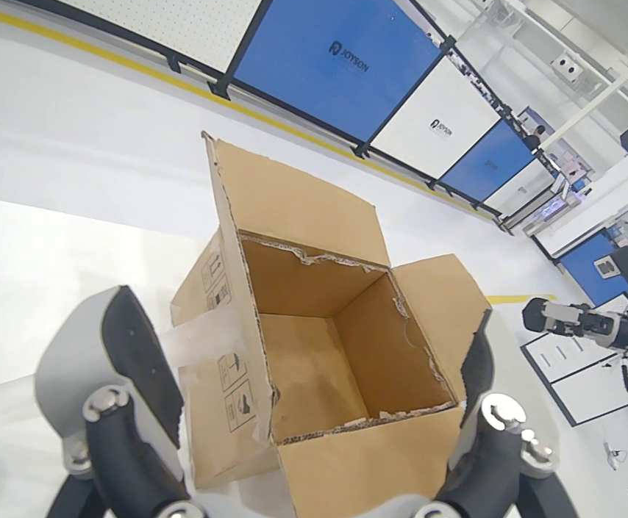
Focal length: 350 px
How much distance separates the camera from the box at pixel (304,339) in meters?
Answer:
Estimated at 0.57 m.
The spot at (453,133) or the spot at (332,31), which one's closer?
Answer:
The spot at (332,31) is closer to the camera.
Find the distance between the box at pixel (304,339) and the spot at (383,250). Report lengths in meters.
Answer:
I get 0.20 m.
